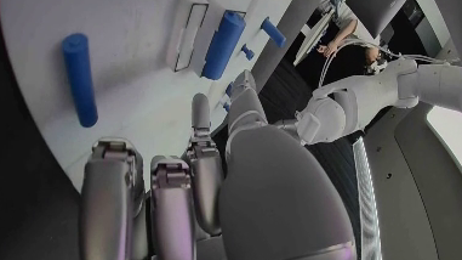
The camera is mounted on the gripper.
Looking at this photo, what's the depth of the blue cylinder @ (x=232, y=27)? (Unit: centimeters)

13.1 cm

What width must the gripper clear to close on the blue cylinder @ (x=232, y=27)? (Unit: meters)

0.021 m

